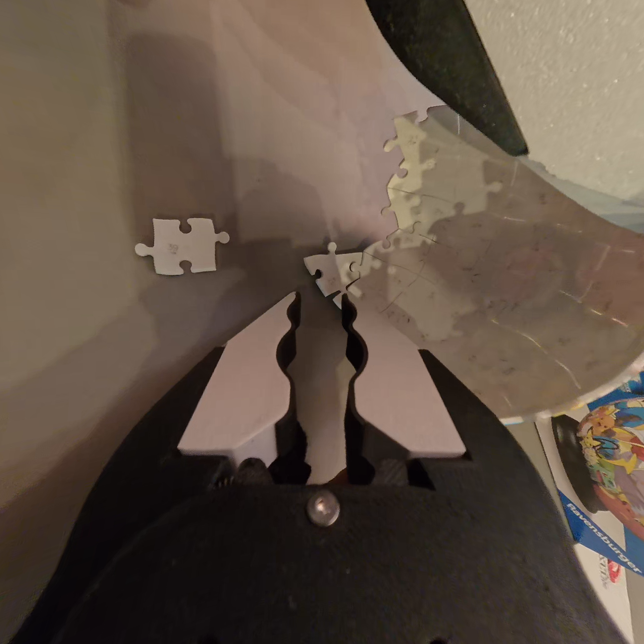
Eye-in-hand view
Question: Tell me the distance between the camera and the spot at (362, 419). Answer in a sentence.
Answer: The depth of the spot at (362, 419) is 0.071 m.

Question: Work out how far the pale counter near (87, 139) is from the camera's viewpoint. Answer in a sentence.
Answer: The pale counter near (87, 139) lies at roughly 0.125 m from the camera.

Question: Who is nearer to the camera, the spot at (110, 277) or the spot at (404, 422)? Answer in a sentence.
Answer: Out of the spot at (110, 277) and the spot at (404, 422), closest to the camera is the spot at (404, 422).

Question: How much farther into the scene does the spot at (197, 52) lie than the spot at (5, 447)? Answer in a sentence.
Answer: Along the optical axis, the spot at (197, 52) is offset behind the spot at (5, 447) by 0.043 m.

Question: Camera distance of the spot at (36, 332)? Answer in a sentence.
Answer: The distance from the camera to the spot at (36, 332) is 0.112 m.

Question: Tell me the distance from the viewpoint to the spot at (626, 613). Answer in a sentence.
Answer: The distance from the camera to the spot at (626, 613) comes out to 0.236 m.

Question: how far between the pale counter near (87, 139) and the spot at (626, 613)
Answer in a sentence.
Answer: The straight-line distance between the pale counter near (87, 139) and the spot at (626, 613) is 0.517 m.

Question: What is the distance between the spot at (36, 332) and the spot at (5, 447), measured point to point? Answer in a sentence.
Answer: The spot at (36, 332) and the spot at (5, 447) sit about 0.045 m from each other.

